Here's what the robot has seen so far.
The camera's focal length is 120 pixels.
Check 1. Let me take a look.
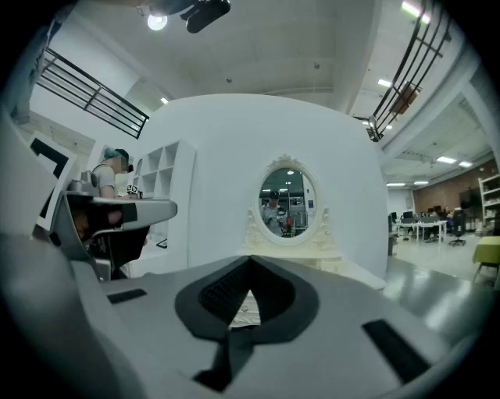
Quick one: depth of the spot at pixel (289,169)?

About 94.8 centimetres.

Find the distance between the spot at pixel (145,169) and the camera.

123.1 centimetres from the camera.

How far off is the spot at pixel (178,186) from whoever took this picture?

Approximately 105.8 centimetres.

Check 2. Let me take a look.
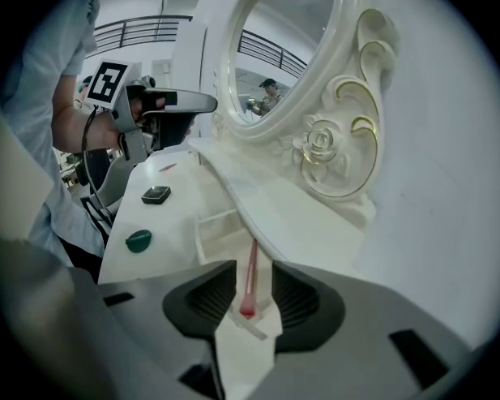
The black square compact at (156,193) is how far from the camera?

Looks like 28.3 centimetres.

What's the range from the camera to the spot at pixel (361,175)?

Close to 12.8 centimetres.

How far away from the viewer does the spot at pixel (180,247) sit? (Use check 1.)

The camera is 99.0 centimetres from the spot at pixel (180,247).

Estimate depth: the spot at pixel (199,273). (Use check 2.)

Approximately 7.8 centimetres.

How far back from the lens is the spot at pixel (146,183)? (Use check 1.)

Roughly 122.4 centimetres.

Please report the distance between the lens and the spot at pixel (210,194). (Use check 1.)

110.6 centimetres, roughly.

